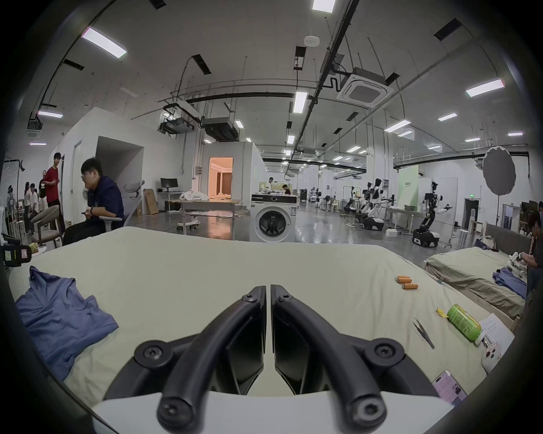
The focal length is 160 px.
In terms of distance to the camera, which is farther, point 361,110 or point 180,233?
point 361,110

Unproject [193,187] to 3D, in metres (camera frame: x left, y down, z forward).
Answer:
(3.320, -1.292, 6.291)

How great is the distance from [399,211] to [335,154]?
537.5cm

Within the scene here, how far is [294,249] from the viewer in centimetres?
88.2

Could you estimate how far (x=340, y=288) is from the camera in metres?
0.491

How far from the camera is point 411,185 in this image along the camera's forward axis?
3.690 metres

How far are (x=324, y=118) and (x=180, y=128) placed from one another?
275.95 inches

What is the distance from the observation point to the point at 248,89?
5052mm

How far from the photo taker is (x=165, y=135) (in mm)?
4947

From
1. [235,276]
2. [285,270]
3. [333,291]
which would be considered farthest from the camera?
[285,270]

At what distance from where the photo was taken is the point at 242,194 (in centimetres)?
690.7

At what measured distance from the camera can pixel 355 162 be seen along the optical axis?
7.768 metres

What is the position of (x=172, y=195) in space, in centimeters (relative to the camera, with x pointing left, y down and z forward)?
(394.0, -85.3, 558.2)

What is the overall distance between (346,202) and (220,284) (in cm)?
814.7

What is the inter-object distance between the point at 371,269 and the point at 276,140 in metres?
9.040

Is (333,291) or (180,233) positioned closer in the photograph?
(333,291)

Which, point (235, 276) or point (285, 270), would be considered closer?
point (235, 276)

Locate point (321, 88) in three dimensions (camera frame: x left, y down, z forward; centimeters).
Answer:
(-123.9, -319.3, 300.9)

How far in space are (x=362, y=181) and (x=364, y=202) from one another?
9.119 feet

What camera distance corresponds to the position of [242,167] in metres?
6.734

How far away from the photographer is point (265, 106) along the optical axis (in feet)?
21.818

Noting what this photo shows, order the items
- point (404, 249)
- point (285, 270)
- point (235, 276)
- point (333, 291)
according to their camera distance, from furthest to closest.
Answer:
point (404, 249)
point (285, 270)
point (235, 276)
point (333, 291)

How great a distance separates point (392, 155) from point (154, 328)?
8.274m
